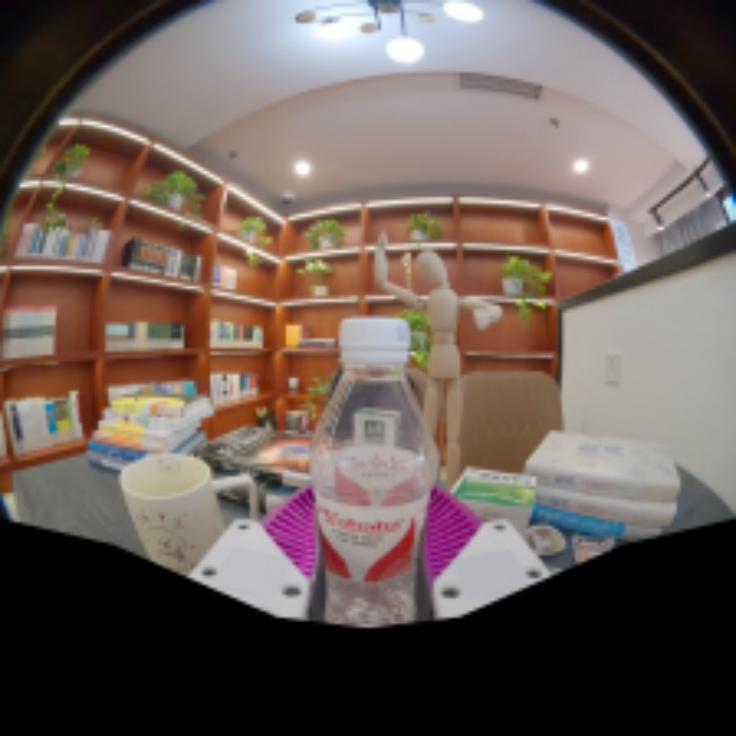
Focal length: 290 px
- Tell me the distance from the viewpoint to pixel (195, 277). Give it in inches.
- 63.9 in
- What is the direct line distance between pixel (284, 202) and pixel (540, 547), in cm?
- 294.4 cm
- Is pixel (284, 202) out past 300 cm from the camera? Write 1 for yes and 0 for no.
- 0
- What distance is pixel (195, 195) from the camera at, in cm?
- 133.1 cm
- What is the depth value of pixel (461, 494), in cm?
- 24.7 cm
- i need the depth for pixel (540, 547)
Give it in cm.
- 22.3 cm
